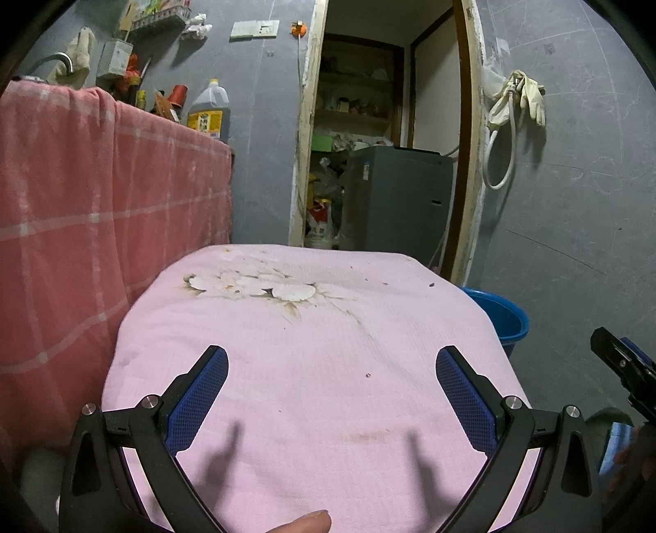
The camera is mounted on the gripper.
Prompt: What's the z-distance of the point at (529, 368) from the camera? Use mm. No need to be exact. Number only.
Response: 664

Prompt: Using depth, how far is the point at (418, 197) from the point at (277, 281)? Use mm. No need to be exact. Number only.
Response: 1133

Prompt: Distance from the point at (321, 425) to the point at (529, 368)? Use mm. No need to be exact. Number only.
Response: 947

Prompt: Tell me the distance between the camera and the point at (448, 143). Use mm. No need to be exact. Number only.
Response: 1261

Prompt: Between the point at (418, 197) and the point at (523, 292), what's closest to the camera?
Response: point at (523, 292)

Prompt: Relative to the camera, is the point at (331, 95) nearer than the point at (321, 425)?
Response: no

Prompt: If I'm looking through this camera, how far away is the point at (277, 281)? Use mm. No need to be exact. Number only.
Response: 328

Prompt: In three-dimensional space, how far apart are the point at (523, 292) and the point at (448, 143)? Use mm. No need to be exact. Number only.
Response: 1016

